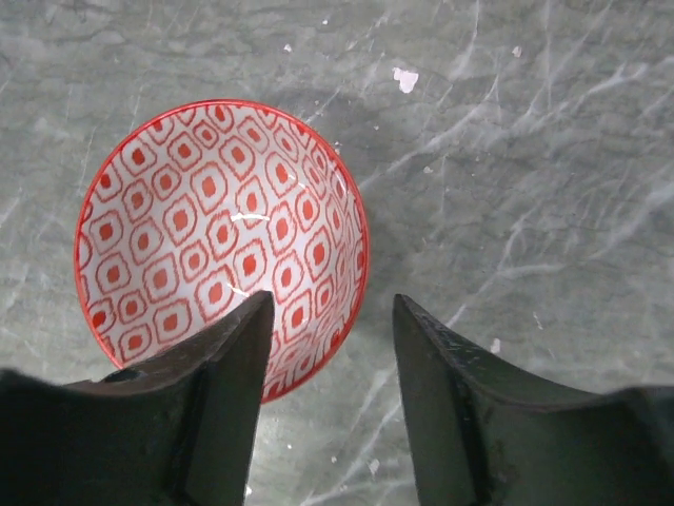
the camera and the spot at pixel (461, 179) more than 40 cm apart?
No
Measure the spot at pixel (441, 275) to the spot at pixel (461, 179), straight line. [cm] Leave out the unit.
4.7
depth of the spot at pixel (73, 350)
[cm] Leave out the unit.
22.5
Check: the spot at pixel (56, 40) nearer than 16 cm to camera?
No
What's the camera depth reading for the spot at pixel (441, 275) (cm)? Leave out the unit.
19.6
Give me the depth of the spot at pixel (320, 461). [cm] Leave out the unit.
20.3
